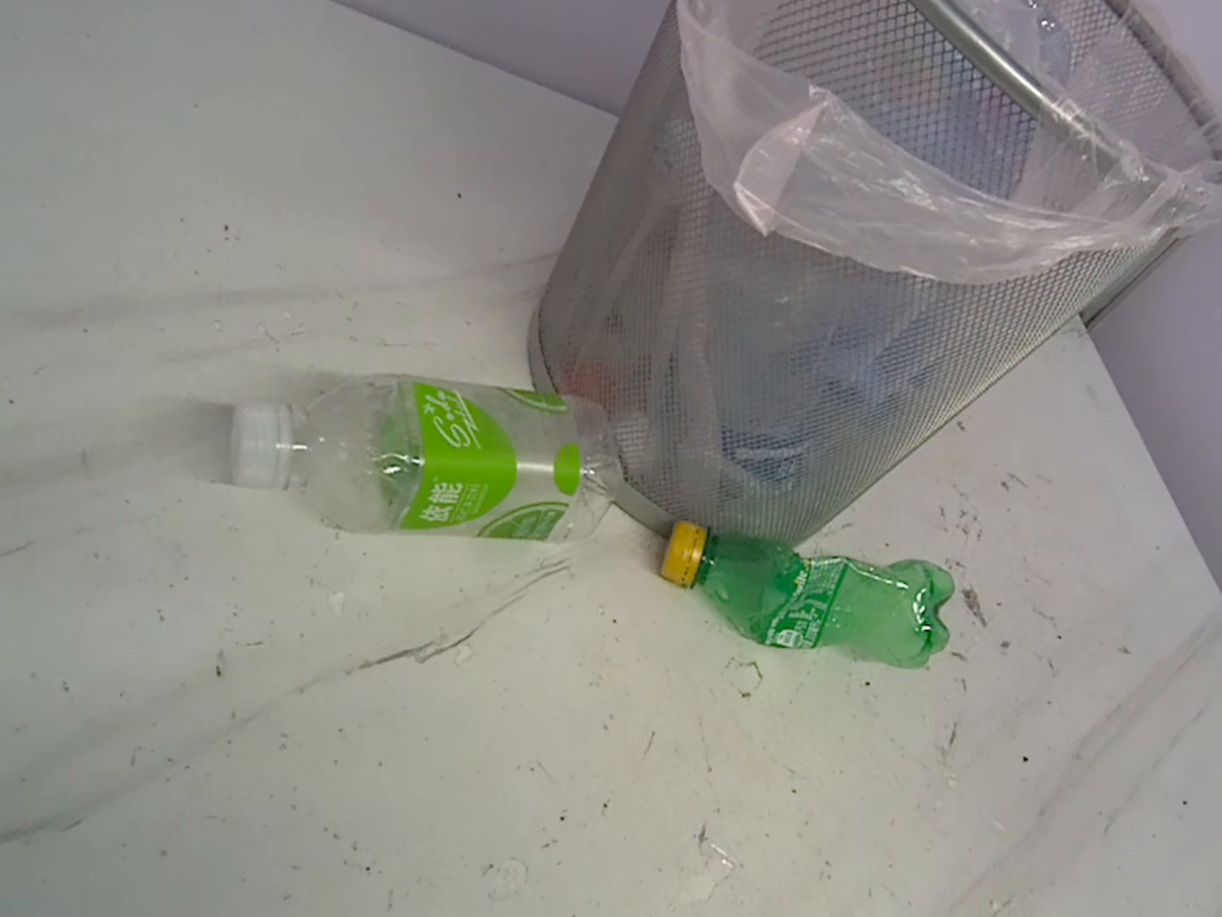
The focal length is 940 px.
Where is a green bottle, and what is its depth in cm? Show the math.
Position in the image: (795, 601)
Opposite edges: (663, 574), (940, 619)
Size in the image = sqrt((940 - 663)^2 + (619 - 574)^2) = 281 px
True size: about 14.7 cm
Depth = focal length * true size / size in the image = 940 * 14.7 / 281 = 49.2 cm
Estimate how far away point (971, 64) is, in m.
0.304
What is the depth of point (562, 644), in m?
0.445
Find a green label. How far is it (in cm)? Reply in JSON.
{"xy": [462, 439], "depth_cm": 39.9}
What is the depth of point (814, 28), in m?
0.319
